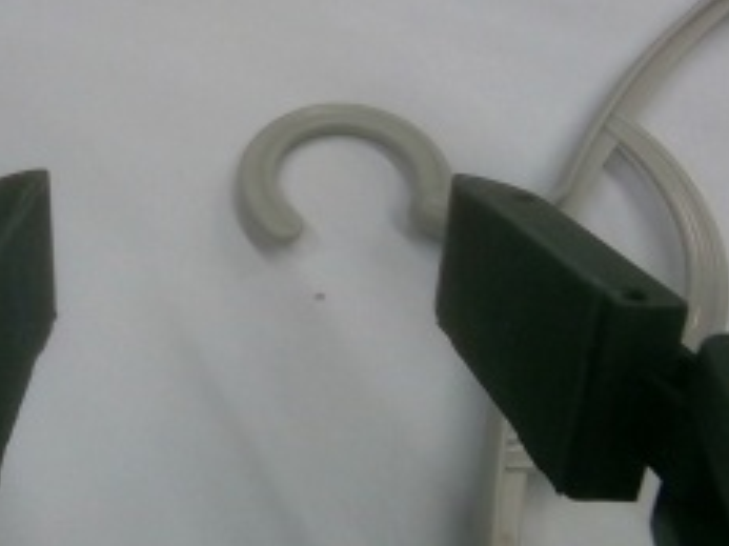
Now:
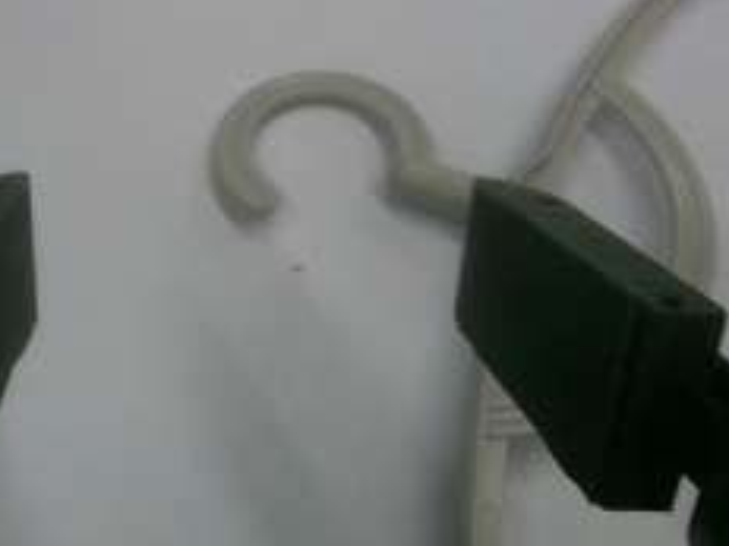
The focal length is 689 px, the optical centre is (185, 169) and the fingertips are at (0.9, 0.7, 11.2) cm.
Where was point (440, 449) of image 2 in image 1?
[458, 480]
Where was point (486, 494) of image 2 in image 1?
[504, 525]
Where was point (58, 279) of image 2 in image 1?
[81, 295]
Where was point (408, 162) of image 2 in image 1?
[429, 196]
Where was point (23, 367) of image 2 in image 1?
[43, 367]
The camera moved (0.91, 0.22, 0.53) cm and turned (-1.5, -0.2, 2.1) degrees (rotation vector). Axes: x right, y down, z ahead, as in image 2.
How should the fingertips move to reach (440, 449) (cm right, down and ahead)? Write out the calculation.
Same point in image 1: (458, 480)
Lens distortion: small
With the camera's turn undone = (458, 480) rotated by (1.5, 0.2, -2.1) degrees = (469, 449)
Parallax in x = 469 - 440 = 29 px
Pixels from centre = 469 - 185 = 284 px
Depth = (focal length * move right - pixels from centre * move ahead) / parallax = (689 * 0.91 - 284 * 0.53) / 29 = (626.99 - 150.52) / 29 = 476.47 / 29 = 16.4 cm
Right of the camera = (x - centre x) * depth / focal length = (440 - 185) * 16.4 / 689 = 6.1 cm
Down from the camera = (y - centre y) * depth / focal length = (449 - 169) * 16.4 / 689 = 6.7 cm
From the fingertips = (right, down, depth) - fingertips = (6.1, 6.7, 16.4) - (0.9, 0.7, 11.2) = (5.2, 6.0, 5.2) cm
Is that point where the fingertips would close? no
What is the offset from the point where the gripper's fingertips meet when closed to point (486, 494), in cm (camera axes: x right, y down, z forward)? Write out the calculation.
Same point in image 1: (504, 525)
Lens distortion: small
With the camera's turn undone = (504, 525) rotated by (1.5, 0.2, -2.1) degrees = (515, 491)
Parallax in x = 515 - 486 = 29 px
Pixels from centre = 515 - 185 = 330 px
Depth = (focal length * move right - pixels from centre * move ahead) / parallax = (689 * 0.91 - 330 * 0.53) / 29 = (626.99 - 174.9) / 29 = 452.09 / 29 = 15.6 cm
Right of the camera = (x - centre x) * depth / focal length = (486 - 185) * 15.6 / 689 = 6.8 cm
Down from the camera = (y - centre y) * depth / focal length = (494 - 169) * 15.6 / 689 = 7.4 cm
From the fingertips = (right, down, depth) - fingertips = (6.8, 7.4, 15.6) - (0.9, 0.7, 11.2) = (5.9, 6.7, 4.4) cm
Is that point where the fingertips would close? no
